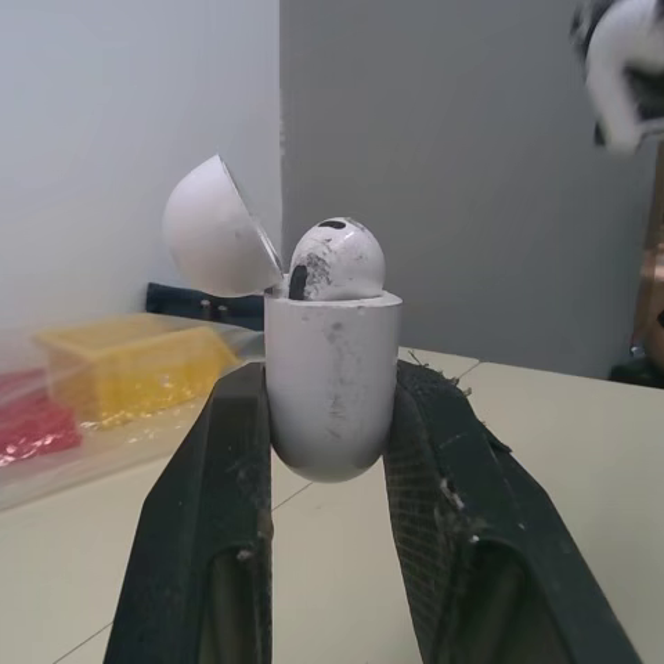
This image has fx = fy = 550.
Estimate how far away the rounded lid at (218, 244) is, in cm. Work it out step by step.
Physical size ≈ 1.9 cm
Edge pixels: (181, 181), (247, 294)
Size in the image = √((247 − 181)² + (294 − 181)²) = 131 px
Distance from the camera = focal length × physical size / size in the image = 550 × 1.9 / 131 = 8.0 cm
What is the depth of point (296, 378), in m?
0.08
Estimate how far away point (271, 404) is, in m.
0.09
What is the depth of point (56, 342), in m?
0.54
